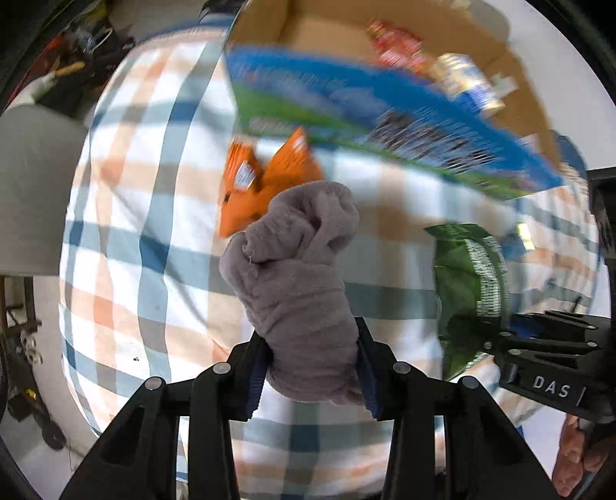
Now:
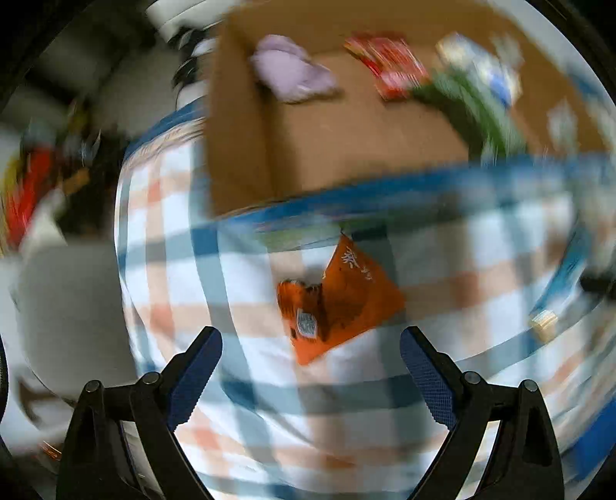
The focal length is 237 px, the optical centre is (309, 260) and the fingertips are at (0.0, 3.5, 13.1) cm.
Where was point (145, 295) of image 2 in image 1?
[106, 148]
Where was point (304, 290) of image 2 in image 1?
[252, 156]
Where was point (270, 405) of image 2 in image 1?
[178, 273]
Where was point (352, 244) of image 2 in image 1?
[306, 136]
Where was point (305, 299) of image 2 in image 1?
[251, 160]
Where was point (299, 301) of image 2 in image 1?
[246, 158]
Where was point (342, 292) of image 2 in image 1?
[284, 168]
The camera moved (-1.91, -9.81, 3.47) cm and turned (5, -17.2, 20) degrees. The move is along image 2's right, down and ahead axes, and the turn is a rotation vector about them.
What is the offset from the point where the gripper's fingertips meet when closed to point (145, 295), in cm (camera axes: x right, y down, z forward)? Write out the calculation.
Match in image 1: (106, 148)
Lens distortion: too large to triangulate
Depth by eye: about 20.3 cm
Right of the camera: about -17.2 cm
Down from the camera: about 3.7 cm
From the fingertips = (right, down, depth) - fingertips = (-17.2, 3.7, 20.3) - (0.0, 3.5, 13.1) = (-17.2, 0.2, 7.2) cm
Is that point where the fingertips would close? no
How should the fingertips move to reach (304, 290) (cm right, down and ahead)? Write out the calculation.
Match in image 1: (252, 156)
Lens distortion: too large to triangulate
Depth by eye: about 14.7 cm
Right of the camera = (x - centre x) * depth / focal length = (304 - 309) * 14.7 / 237 = -0.3 cm
Down from the camera = (y - centre y) * depth / focal length = (290 - 260) * 14.7 / 237 = 1.9 cm
From the fingertips = (right, down, depth) - fingertips = (-0.3, 1.9, 14.7) - (0.0, 3.5, 13.1) = (-0.3, -1.6, 1.6) cm
Is that point where the fingertips would close? no
